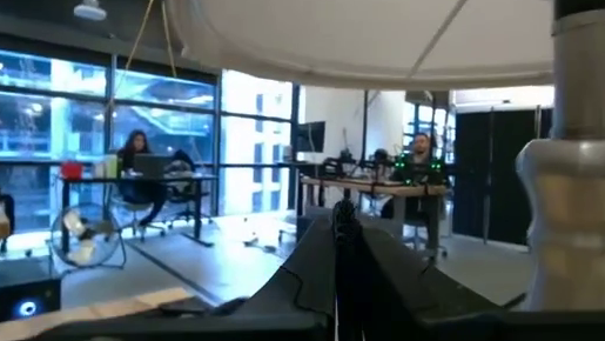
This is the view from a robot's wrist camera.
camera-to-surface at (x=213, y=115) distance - 16.2 feet
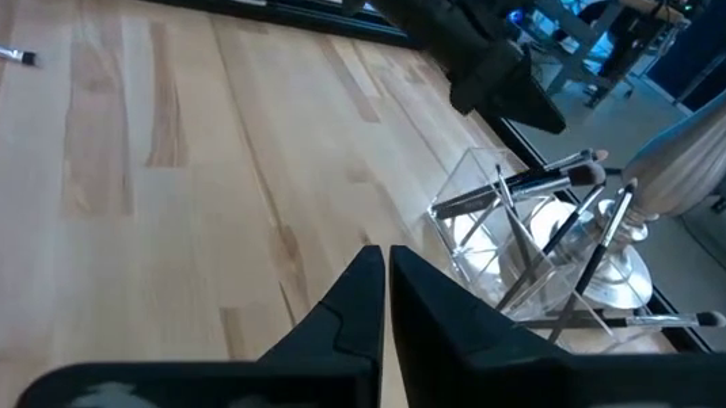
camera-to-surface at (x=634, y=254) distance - 1.4 feet
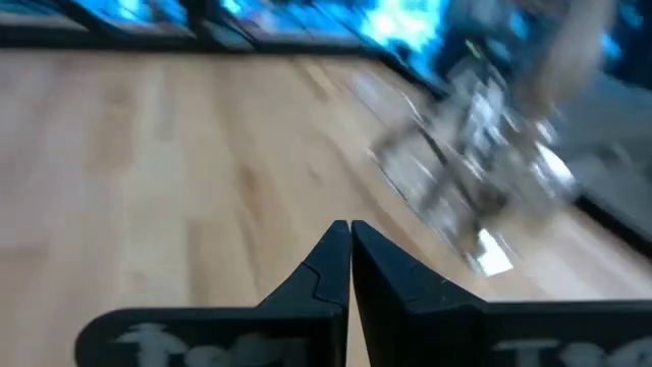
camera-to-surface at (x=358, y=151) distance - 1.3 feet
